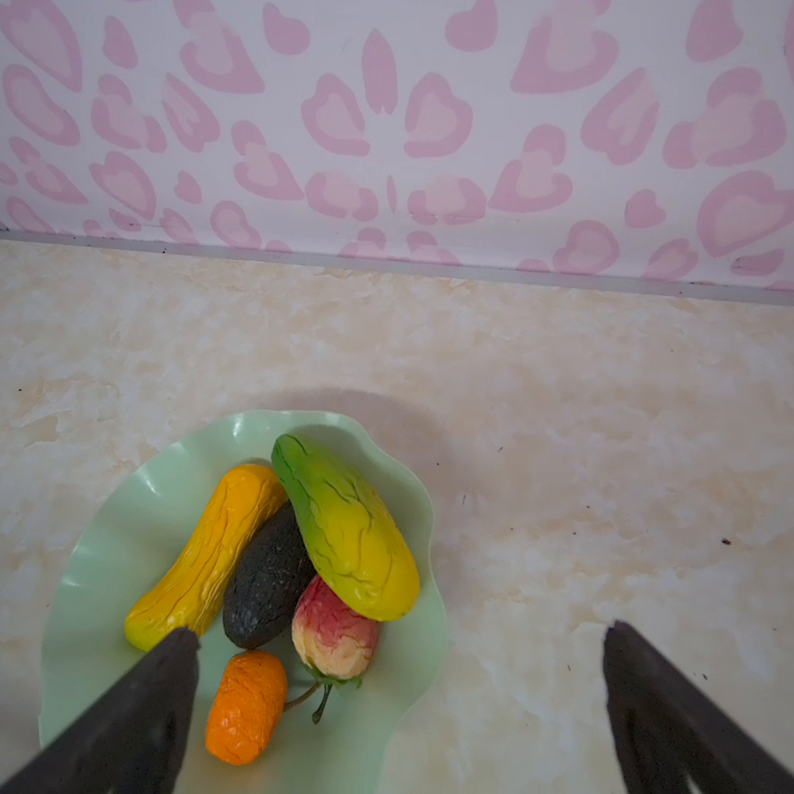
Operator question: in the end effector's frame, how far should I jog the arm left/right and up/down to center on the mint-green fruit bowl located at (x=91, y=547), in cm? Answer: left: 18 and down: 12
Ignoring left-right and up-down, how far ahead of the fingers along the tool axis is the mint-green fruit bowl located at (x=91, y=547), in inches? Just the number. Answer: 6
